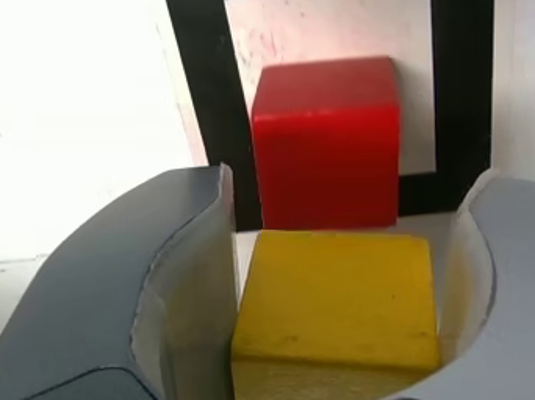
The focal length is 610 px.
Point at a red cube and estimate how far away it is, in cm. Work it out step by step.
Pixel: (324, 117)
Opposite edges: (254, 146), (399, 141)
Apparent span = sqrt((399 - 254)^2 + (146 - 141)^2) = 145 px
True span: about 4.0 cm
Distance = focal length * true span / apparent span = 610 * 4.0 / 145 = 16.8 cm
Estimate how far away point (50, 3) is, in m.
0.197
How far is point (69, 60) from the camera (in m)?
0.207
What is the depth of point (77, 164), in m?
0.232
